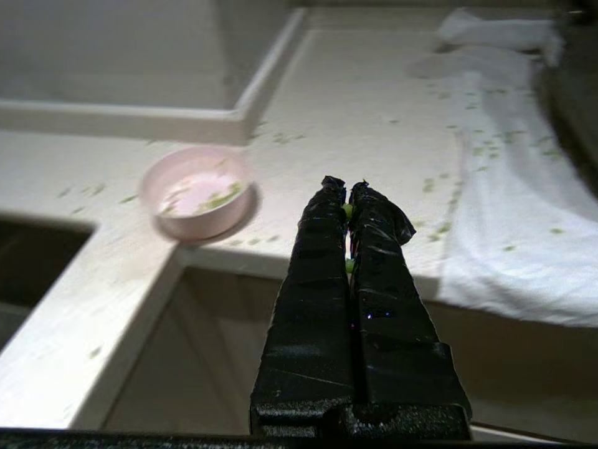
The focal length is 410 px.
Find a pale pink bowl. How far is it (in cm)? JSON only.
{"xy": [195, 183], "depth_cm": 47.6}
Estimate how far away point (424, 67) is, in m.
0.680
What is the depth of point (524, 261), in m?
0.378
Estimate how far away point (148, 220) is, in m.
0.457
